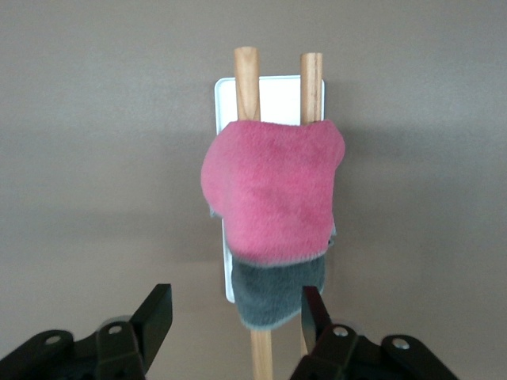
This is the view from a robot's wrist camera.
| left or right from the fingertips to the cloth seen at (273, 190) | Right. |
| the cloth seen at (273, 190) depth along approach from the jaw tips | 0.031 m. |
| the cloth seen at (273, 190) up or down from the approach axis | Up. |
